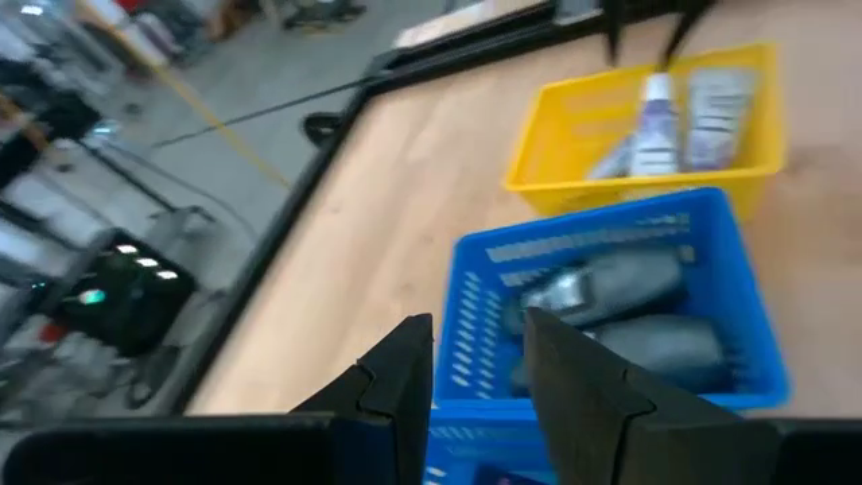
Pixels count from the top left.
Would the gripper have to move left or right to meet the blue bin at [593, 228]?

Right.

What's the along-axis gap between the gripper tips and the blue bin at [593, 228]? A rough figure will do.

0.15 metres.

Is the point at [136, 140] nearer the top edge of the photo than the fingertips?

Yes.

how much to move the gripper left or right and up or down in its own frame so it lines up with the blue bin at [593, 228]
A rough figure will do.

0.08 metres to the right; 0.02 metres down.

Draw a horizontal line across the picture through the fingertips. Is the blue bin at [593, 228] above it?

Yes.

